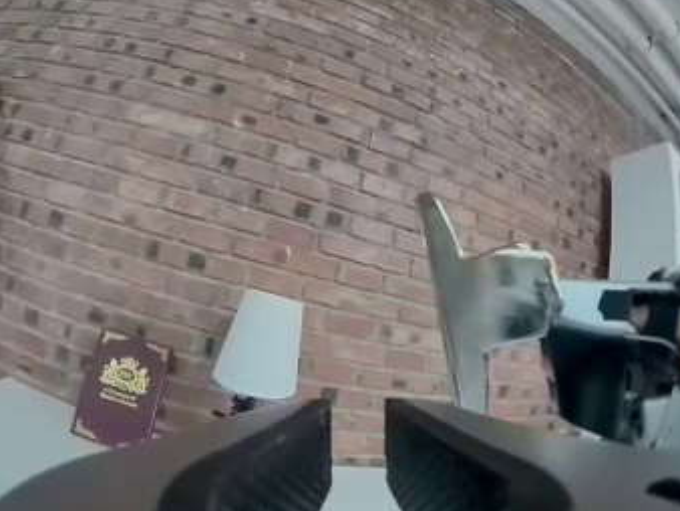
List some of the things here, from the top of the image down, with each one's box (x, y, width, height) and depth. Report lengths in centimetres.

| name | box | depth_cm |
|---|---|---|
| white table lamp | [213, 290, 91, 110] | 48.8 |
| maroon passport | [72, 330, 97, 117] | 48.3 |

